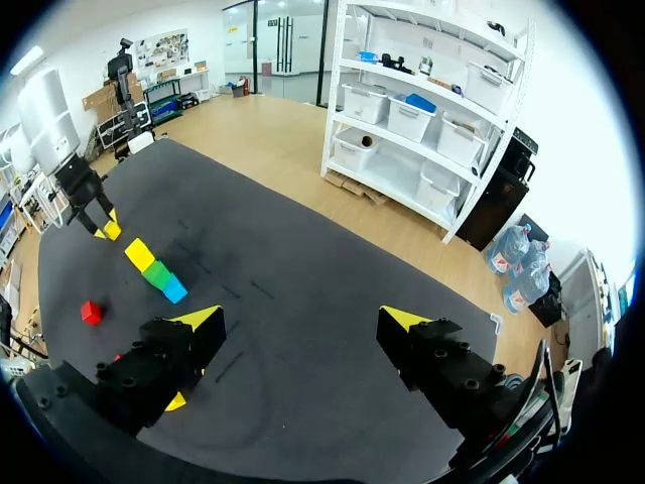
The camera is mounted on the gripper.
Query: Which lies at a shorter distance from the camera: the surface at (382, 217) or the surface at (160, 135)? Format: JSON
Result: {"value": "surface at (382, 217)"}
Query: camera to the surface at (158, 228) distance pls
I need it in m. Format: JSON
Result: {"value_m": 0.36}
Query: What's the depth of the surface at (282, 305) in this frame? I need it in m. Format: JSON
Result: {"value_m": 0.29}
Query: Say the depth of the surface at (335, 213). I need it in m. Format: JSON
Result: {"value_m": 1.42}
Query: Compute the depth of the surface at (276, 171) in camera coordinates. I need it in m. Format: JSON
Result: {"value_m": 1.69}
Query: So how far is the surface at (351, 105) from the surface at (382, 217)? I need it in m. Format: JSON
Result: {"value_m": 0.79}
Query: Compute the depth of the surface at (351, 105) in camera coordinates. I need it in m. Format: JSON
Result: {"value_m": 1.18}
